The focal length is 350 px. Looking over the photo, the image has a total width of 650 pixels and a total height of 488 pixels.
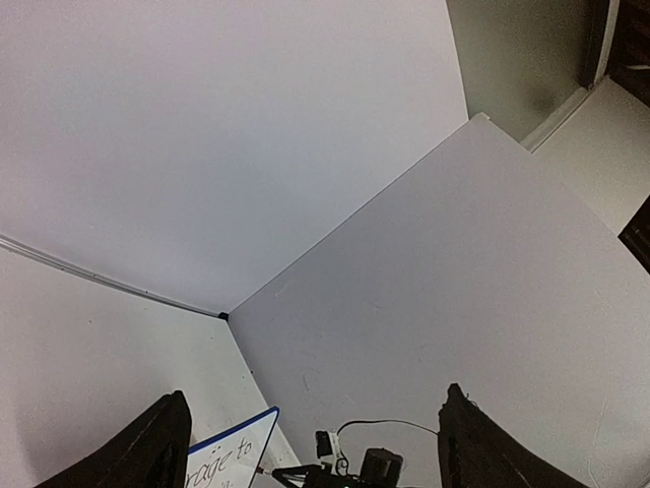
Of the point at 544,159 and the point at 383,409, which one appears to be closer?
the point at 383,409

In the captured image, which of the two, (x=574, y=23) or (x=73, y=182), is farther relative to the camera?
(x=574, y=23)

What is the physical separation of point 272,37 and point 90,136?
32.8 cm

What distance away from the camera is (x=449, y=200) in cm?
87.0

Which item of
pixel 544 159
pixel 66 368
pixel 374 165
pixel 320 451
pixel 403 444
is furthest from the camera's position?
pixel 544 159

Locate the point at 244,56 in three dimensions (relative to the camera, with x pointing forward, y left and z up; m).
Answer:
(0.493, 0.115, 0.289)

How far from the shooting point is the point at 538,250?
0.721 metres

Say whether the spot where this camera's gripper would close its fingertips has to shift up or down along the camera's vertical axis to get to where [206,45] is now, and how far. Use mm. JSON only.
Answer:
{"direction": "up", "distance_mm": 341}

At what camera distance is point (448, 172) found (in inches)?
35.40

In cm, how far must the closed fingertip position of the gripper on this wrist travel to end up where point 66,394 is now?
48.7

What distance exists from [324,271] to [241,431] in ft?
1.998

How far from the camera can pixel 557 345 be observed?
0.628m

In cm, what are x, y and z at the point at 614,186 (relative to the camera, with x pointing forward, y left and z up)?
(106.5, -125.4, 21.5)

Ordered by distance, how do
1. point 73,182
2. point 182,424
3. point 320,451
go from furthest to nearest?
point 320,451 → point 73,182 → point 182,424

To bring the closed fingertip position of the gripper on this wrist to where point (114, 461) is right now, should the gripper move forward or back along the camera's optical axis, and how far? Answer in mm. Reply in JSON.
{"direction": "back", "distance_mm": 38}

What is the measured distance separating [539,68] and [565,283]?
848 mm

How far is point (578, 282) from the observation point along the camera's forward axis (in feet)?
2.134

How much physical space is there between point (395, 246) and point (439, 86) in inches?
16.83

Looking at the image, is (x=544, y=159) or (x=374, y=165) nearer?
(x=374, y=165)

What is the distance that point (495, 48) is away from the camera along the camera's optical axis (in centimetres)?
82.9

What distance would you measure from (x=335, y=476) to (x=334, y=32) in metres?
0.789

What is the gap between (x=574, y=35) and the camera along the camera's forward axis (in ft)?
3.094

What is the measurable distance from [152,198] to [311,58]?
1.263 feet

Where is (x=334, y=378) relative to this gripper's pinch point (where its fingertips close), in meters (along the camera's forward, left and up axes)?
(0.733, -0.046, -0.304)

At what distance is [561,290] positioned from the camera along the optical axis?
665 mm

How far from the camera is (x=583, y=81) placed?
1.228 meters

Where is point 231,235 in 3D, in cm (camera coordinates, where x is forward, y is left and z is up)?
(78.1, 19.6, 0.6)
